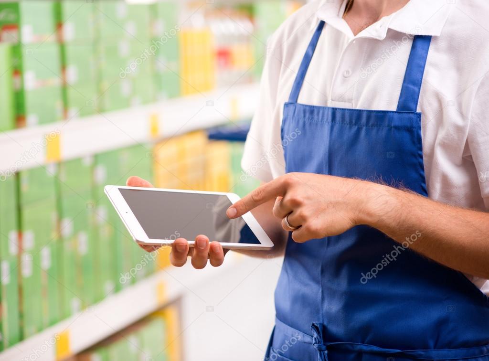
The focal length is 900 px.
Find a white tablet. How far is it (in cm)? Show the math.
Pixel: (184, 217)
Edge pixels: (111, 201), (269, 238)
Size in the image = √((269 - 111)² + (238 - 201)²) = 162 px
Actual size ≈ 22.5 cm
Distance from the camera = focal length × actual size / size in the image = 900 × 22.5 / 162 = 125.0 cm
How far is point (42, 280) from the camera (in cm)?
174.2
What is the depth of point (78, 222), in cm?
181.4
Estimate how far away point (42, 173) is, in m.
1.723
